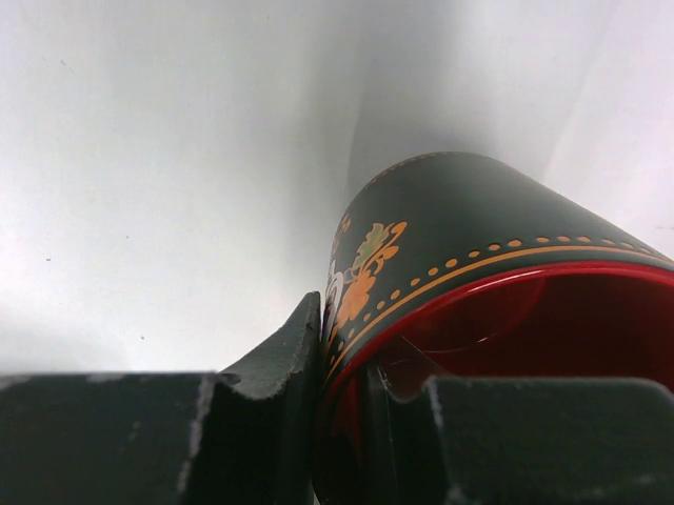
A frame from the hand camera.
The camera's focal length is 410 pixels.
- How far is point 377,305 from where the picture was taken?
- 93 millimeters.
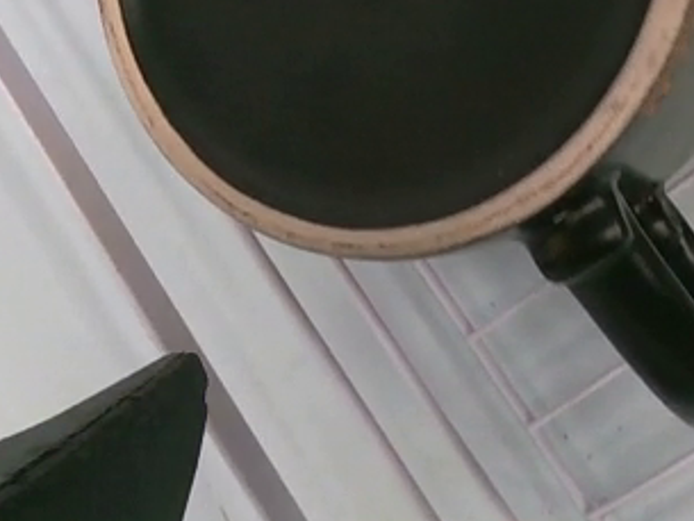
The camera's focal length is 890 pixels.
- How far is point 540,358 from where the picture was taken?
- 261 millimeters.
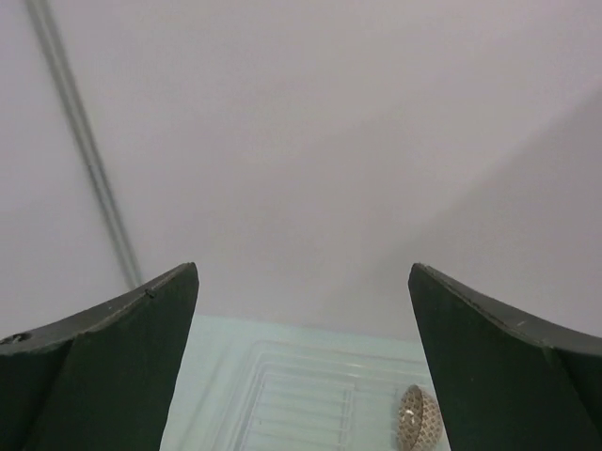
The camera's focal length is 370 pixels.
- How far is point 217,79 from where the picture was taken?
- 646 millimeters.
